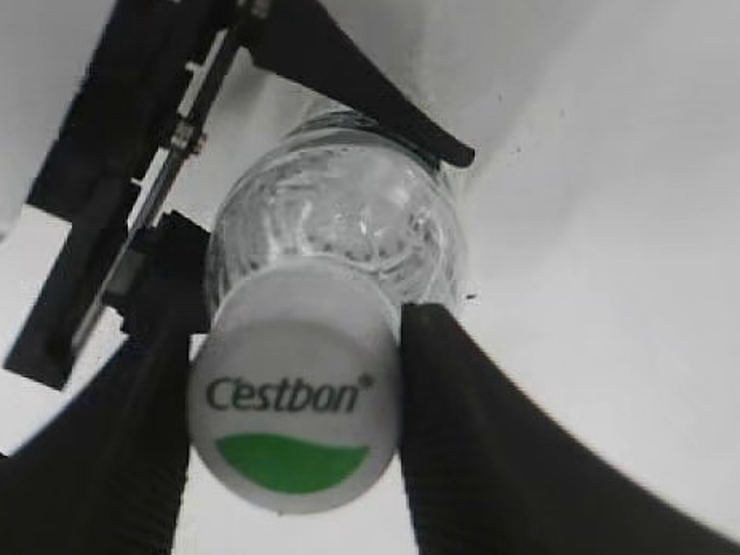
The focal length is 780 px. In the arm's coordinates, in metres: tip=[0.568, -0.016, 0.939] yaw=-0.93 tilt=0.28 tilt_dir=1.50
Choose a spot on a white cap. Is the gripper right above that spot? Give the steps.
White cap: at (294, 407)
Spot straight below the gripper: (298, 363)
Error right in the picture ≈ 0.004 m
Error up in the picture ≈ 0.003 m
Picture right, in the arm's axes = (cos(yaw), sin(yaw)) = (cos(-0.93), sin(-0.93)) = (0.598, -0.802)
Picture up, in the arm's axes = (-sin(yaw), cos(yaw)) = (0.802, 0.598)
Move = error right · picture right + error up · picture up = 0.004 · (0.598, -0.802) + 0.003 · (0.802, 0.598) = (0.005, -0.001) m
Target = tip + move = (0.568, -0.016) + (0.005, -0.001) = (0.573, -0.017) m
Distance to move = √(0.005² + (-0.001)²) = 0.005 m
Lined up (within 0.02 m)? 0.005 < 0.02, so yes
